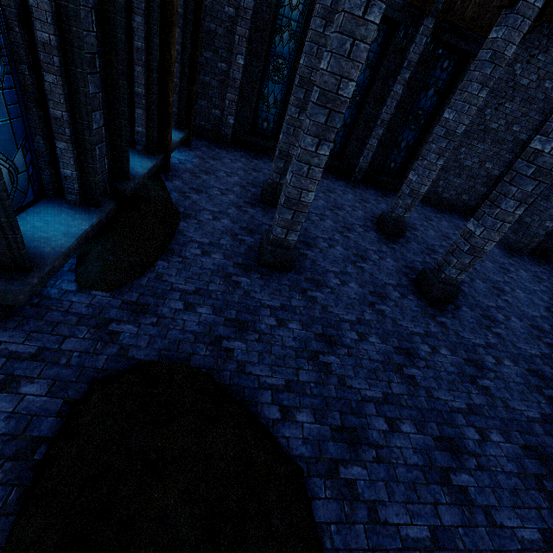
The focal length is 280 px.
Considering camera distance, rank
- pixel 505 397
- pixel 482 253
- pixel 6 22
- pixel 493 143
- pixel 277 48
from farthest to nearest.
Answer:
pixel 493 143, pixel 277 48, pixel 482 253, pixel 505 397, pixel 6 22

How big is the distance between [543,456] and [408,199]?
6.46 meters

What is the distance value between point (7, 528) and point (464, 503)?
14.6 feet

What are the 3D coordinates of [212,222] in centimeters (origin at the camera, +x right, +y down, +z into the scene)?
(-149, -126, 648)

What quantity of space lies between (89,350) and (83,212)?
2293mm

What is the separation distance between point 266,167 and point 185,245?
6.64 metres

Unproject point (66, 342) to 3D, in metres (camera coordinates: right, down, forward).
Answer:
(-2.55, 0.80, 3.35)

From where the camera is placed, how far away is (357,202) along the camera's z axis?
34.9 ft

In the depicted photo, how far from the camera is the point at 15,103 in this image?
3381 millimetres

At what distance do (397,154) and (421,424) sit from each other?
1195cm

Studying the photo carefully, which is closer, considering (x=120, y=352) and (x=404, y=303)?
(x=120, y=352)

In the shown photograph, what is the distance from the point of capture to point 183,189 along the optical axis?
24.1 feet

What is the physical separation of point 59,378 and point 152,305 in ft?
4.60

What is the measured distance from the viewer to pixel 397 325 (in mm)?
5457

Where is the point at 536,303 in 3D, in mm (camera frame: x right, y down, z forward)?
(7615, 798, 8109)

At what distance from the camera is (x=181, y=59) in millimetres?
8062

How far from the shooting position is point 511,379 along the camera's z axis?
203 inches

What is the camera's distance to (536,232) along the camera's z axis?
10.9 metres

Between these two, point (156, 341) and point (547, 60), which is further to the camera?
point (547, 60)

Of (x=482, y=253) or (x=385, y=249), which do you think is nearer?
(x=482, y=253)

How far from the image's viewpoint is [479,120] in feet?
37.1

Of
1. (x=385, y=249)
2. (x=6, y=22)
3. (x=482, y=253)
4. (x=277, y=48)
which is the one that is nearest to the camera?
(x=6, y=22)

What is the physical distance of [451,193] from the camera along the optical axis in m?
13.2
